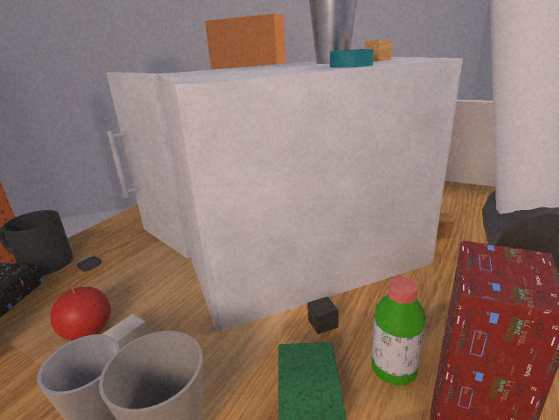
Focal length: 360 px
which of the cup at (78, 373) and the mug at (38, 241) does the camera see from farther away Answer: the mug
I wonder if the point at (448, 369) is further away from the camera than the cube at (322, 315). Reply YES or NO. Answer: NO
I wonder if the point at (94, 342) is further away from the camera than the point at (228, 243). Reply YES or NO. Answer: NO
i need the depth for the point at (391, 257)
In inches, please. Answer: 22.7 in
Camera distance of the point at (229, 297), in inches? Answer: 19.1 in
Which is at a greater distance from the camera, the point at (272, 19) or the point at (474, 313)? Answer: the point at (272, 19)
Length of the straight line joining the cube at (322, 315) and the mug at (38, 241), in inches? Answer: 20.0 in
